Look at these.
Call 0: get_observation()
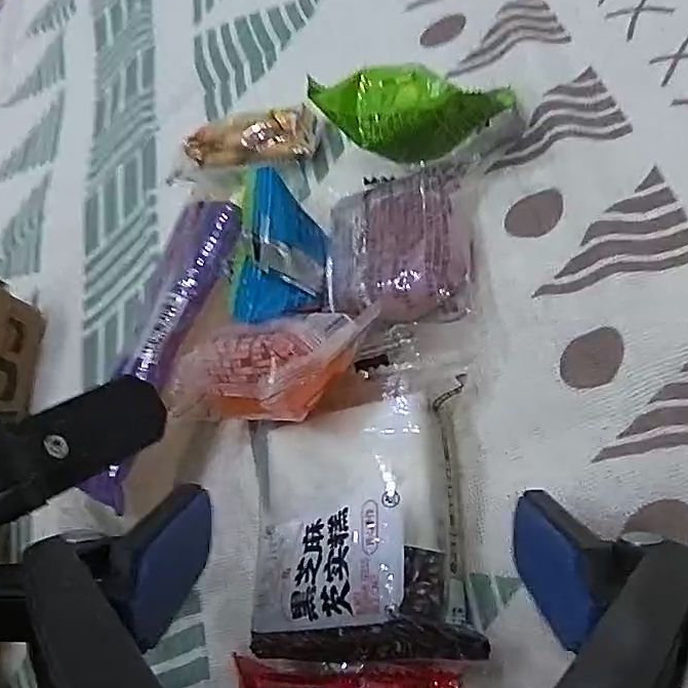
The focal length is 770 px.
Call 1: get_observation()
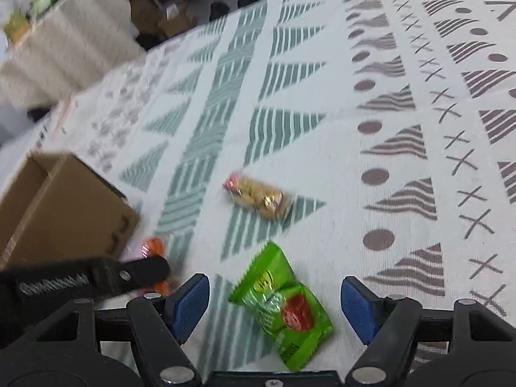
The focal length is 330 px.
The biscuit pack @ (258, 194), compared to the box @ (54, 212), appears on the right side in the image.
